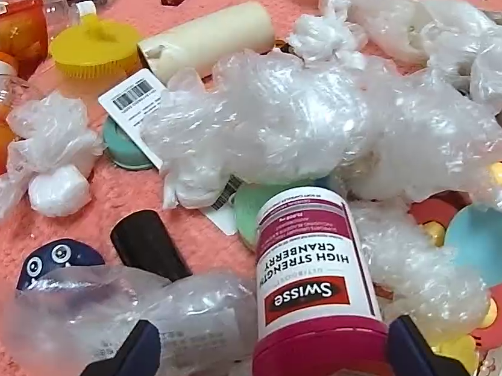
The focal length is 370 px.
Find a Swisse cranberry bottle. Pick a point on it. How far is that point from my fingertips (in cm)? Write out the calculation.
Where the fingertips would meet: at (275, 330), depth ≈ 13.1 cm
Swisse cranberry bottle: at (317, 273), depth ≈ 13.7 cm
Forward = object depth − fingertip depth = 13.7 − 13.1 = 0.6 cm
Right of the fingertips ≈ 1.5 cm
Down from the fingertips ≈ -2.0 cm
Distance = √(forward² + right² + down²) = √(0.6² + 1.5² + (-2.0)²) = 2.6 cm
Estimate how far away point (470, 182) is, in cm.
16.1
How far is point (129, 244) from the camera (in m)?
0.188
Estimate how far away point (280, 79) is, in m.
0.153
